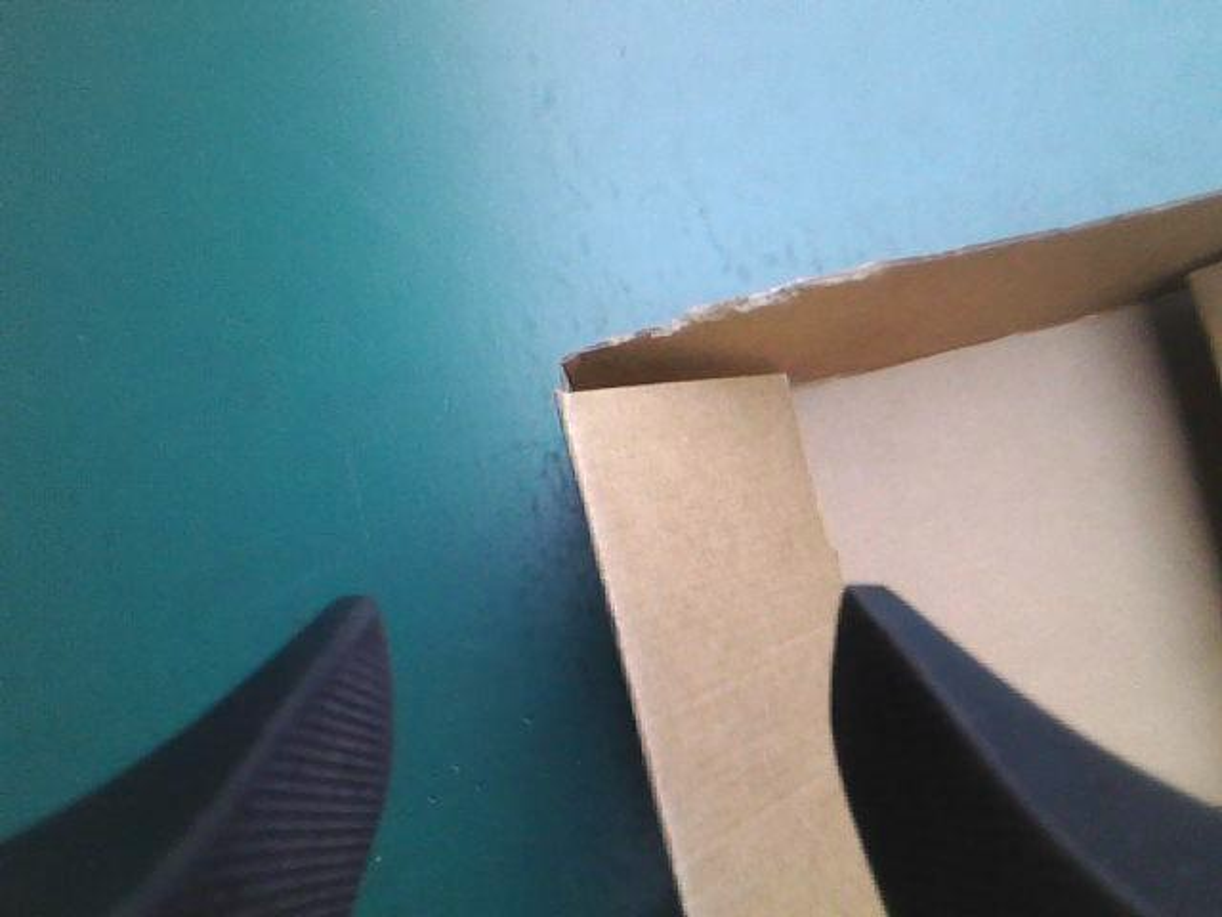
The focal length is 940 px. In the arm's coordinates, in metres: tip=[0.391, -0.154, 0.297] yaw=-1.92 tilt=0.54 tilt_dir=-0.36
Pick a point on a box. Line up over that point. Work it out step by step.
Box: at (969, 430)
Going straight down, the gripper lands at: (610, 610)
Error right in the image ~ 0.127 m
Error up in the image ~ 0.059 m
Image right, in the arm's axes = (cos(yaw), sin(yaw)) = (cos(-1.92), sin(-1.92)) = (-0.342, -0.940)
Image up, in the arm's axes = (-sin(yaw), cos(yaw)) = (0.940, -0.342)
Move = error right * image right + error up * image up = 0.127 * (-0.342, -0.940) + 0.059 * (0.940, -0.342) = (0.012, -0.140) m
New position = tip + move = (0.391, -0.154) + (0.012, -0.140) = (0.403, -0.294) m
Length of the move = sqrt(0.012**2 + (-0.140)**2) = 0.141 m
Already lined up (within 0.02 m)? 0.141 >= 0.02, so no
